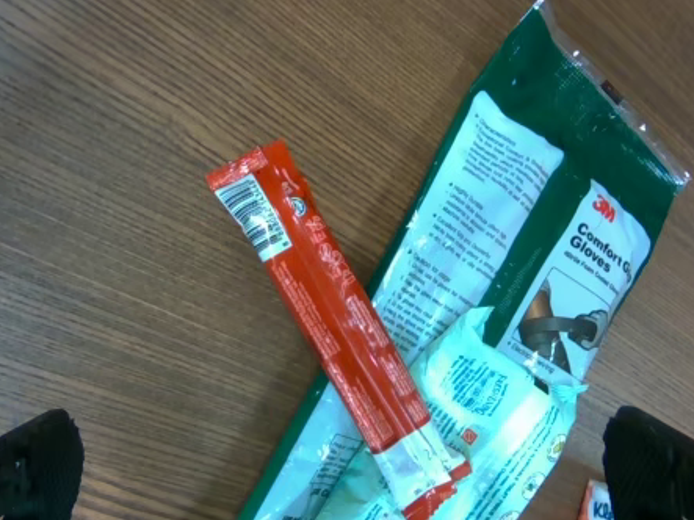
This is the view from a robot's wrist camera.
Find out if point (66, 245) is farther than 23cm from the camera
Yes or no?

no

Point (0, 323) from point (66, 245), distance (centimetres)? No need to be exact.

3cm

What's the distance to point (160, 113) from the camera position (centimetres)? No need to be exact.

18cm

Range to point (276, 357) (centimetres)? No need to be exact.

21cm

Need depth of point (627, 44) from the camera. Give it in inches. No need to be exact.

10in

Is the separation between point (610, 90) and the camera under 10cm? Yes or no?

no

